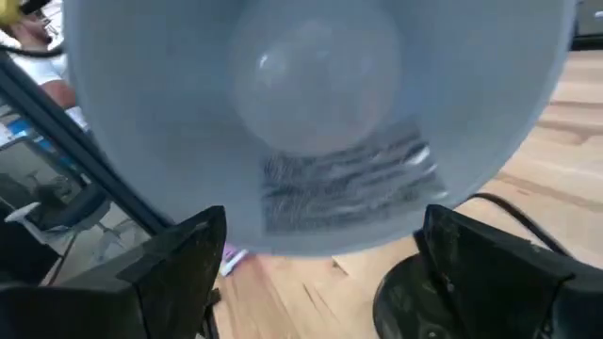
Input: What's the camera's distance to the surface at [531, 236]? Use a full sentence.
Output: The surface at [531, 236] is at a depth of 0.317 m.
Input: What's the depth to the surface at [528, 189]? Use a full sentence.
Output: In camera coordinates, the surface at [528, 189] has a depth of 0.360 m.
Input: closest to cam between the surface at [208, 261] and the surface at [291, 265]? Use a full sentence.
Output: Depth-wise, of the surface at [208, 261] and the surface at [291, 265], the nearer is the surface at [208, 261].
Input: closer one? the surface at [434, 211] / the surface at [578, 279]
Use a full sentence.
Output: Looking at the surface at [434, 211] and the surface at [578, 279], what sits nearer the lens is the surface at [578, 279].
